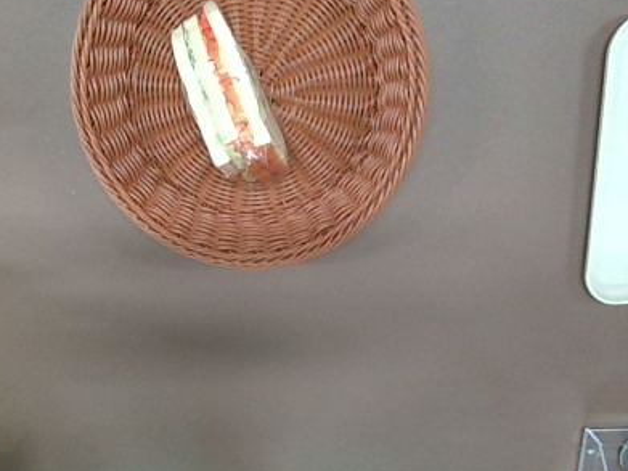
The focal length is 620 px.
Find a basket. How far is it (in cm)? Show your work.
Location: (350, 164)
Edges: (71, 96), (426, 96)
Size in the image = 426 - 71 = 355 px
Actual size ~ 29.3 cm
Depth = focal length * actual size / size in the image = 620 * 29.3 / 355 = 51.2 cm
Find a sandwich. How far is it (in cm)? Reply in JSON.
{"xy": [225, 90], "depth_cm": 47.1}
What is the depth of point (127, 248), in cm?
61.7
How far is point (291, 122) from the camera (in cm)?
55.8
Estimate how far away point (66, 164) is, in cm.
58.8
